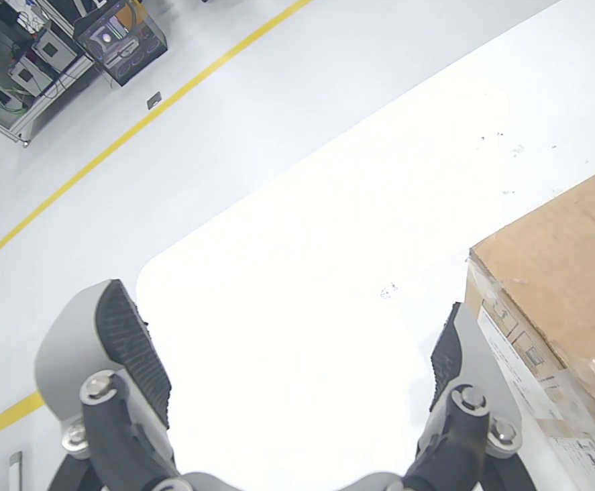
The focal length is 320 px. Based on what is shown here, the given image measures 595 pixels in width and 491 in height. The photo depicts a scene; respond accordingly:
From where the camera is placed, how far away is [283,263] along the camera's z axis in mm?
486

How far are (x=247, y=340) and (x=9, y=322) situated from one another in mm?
2279

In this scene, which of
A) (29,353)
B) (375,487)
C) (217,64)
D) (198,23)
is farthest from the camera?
(198,23)

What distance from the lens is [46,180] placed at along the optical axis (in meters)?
2.447

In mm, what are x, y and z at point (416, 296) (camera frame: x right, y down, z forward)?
(146, 62, 388)

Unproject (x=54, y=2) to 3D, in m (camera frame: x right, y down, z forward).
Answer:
(-1.705, -1.717, 2.288)

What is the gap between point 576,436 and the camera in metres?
0.199

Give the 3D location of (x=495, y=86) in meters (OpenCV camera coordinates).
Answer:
(0.277, -0.222, 0.468)

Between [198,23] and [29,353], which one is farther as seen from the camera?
[198,23]

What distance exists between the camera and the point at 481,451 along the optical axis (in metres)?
0.067

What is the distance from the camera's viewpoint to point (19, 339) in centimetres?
176.4

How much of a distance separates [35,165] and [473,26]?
10.472 feet

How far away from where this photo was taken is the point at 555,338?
17.9cm

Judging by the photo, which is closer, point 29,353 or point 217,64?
point 29,353

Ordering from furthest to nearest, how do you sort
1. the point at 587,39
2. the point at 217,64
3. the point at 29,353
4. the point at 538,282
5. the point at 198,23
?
the point at 198,23 > the point at 217,64 > the point at 29,353 > the point at 587,39 > the point at 538,282

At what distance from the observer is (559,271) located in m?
0.195

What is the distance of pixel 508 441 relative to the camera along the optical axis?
74mm

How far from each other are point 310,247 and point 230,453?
308 millimetres

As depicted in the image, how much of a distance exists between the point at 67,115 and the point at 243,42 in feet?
5.900

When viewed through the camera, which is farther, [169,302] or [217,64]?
[217,64]

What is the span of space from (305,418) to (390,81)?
1436 millimetres

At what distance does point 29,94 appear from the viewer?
2708mm

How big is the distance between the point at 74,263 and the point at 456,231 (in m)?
2.076
